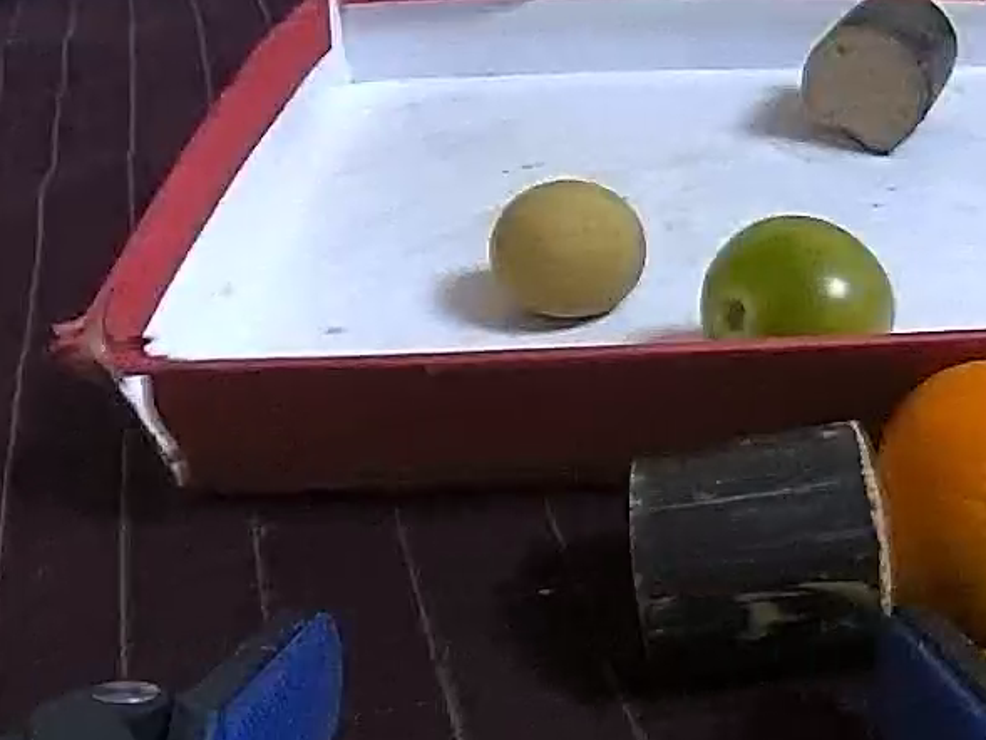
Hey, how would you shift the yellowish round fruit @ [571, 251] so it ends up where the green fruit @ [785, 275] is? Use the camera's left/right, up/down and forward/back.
Right by 3.8 centimetres / down by 0.6 centimetres / back by 3.0 centimetres
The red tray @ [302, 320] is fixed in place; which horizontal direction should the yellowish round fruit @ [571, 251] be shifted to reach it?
Left
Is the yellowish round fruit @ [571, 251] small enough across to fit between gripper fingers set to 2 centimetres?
No
